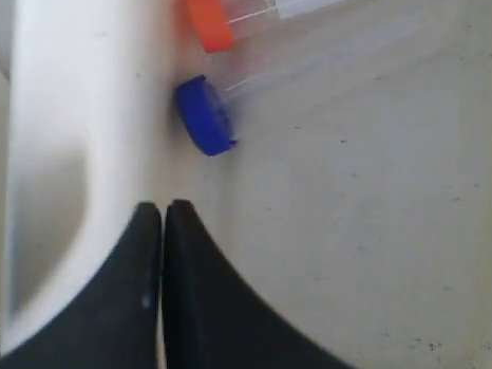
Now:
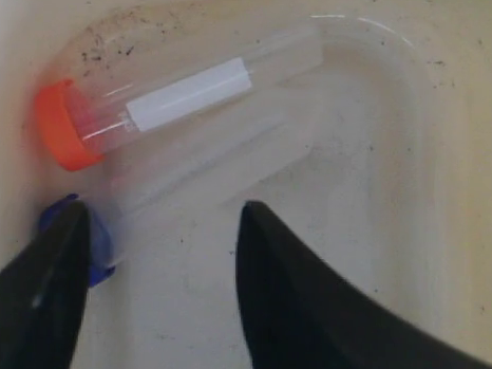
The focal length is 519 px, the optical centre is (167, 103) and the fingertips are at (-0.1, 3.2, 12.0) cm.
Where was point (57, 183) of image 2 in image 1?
[189, 65]
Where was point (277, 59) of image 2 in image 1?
out of view
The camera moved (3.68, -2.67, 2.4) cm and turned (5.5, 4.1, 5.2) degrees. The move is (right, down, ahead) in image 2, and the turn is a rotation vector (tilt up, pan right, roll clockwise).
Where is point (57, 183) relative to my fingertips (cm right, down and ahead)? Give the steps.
In image 1: (189, 65)
Lens distortion: small
With the camera's turn undone = (189, 65) rotated by (-5.5, -4.1, -5.2) degrees = (151, 115)
Shift in x = 151 − 57 = 94 px
Pixels from centre = 151 − 167 = -16 px
Depth = (focal length × move right − pixels from centre × move ahead) ÷ shift = (519 × 3.68 − (-16) × 2.4) ÷ 94 = (1909.92 − (-38.4)) ÷ 94 = 1948.32 ÷ 94 = 20.7 cm
Right of the camera = (x − centre x) × depth ÷ focal length = (57 − 167) × 20.7 ÷ 519 = -4.4 cm
Down from the camera = (y − centre y) × depth ÷ focal length = (183 − 103) × 20.7 ÷ 519 = 3.2 cm
Offset = (right, down, depth) − fingertips = (-4.4, 3.2, 20.7) − (-0.1, 3.2, 12.0) = (-4.3, 0.0, 8.7) cm
Between the fingers? no
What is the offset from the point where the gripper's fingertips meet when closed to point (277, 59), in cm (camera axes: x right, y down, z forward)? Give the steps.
In image 1: out of view, so can't triangulate
Depth by eye ≈ 19.5 cm
Right of the camera = (x − centre x) × depth ÷ focal length = (277 − 167) × 19.5 ÷ 519 = 4.1 cm
Down from the camera = (y − centre y) × depth ÷ focal length = (59 − 103) × 19.5 ÷ 519 = -1.7 cm
Offset = (right, down, depth) − fingertips = (4.1, -1.7, 19.5) − (-0.1, 3.2, 12.0) = (4.2, -4.9, 7.5) cm
Between the fingers? no
